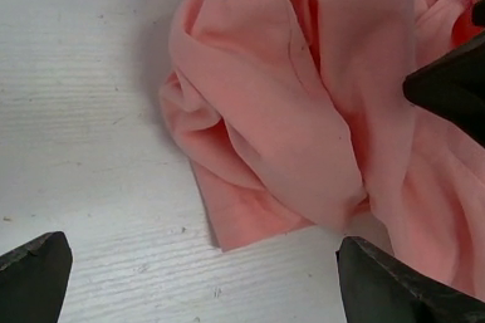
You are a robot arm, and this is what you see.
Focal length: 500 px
What's the fingertip-to-target distance if the target is the cloth seen at [297, 128]? Roughly is fine. 111 mm
